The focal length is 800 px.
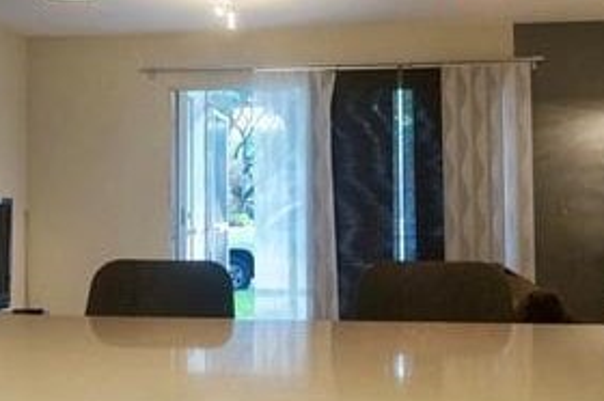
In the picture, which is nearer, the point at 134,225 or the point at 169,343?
the point at 169,343

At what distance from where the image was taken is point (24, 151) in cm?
550

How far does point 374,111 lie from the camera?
17.5ft

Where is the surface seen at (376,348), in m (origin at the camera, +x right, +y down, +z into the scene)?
(0.13, 0.26, 1.42)

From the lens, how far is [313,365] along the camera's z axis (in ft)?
4.09

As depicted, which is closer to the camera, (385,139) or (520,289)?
(520,289)

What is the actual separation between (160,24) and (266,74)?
2.52ft

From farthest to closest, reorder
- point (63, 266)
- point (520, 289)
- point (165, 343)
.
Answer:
point (63, 266)
point (520, 289)
point (165, 343)

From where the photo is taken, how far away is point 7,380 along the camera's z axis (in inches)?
44.2

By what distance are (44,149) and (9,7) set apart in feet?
4.09

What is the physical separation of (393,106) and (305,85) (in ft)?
1.97

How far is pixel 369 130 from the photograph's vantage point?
5.31m

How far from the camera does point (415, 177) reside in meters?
5.27

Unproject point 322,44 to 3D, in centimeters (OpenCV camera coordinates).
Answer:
(13, -105, 534)

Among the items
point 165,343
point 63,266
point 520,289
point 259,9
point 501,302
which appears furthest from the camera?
point 63,266

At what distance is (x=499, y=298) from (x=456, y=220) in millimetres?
3312

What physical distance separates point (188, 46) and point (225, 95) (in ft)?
1.38

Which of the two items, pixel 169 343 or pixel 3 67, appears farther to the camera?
pixel 3 67

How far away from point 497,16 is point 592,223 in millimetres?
1447

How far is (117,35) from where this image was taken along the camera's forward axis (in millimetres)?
5435

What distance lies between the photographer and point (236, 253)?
541 centimetres

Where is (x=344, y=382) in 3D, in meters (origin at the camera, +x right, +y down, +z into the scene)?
(0.06, 0.25, 1.13)

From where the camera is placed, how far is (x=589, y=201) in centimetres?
523
